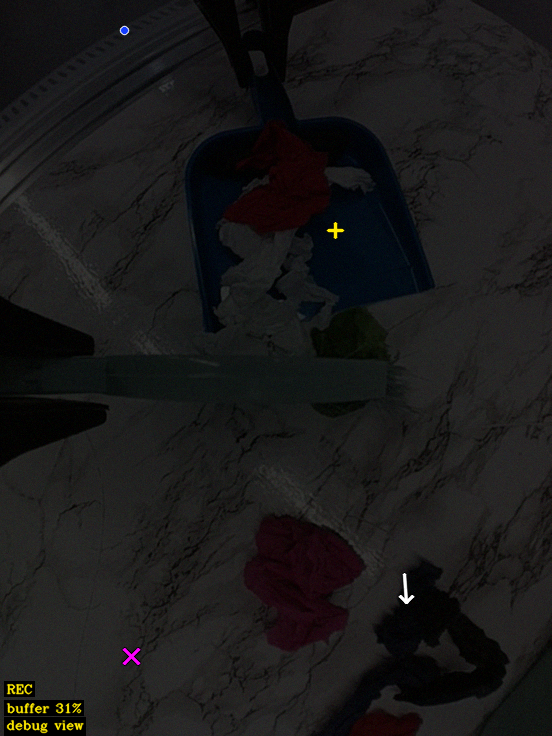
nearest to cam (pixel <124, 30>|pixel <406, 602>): pixel <406, 602>
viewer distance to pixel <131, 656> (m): 0.17
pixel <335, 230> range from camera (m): 0.22
